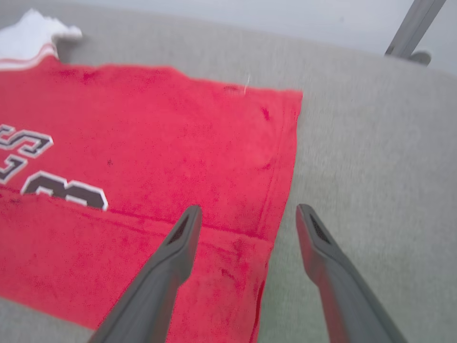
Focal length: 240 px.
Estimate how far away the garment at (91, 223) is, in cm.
23.2
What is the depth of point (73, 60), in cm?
29.6
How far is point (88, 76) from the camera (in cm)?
26.5
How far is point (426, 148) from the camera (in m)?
0.258
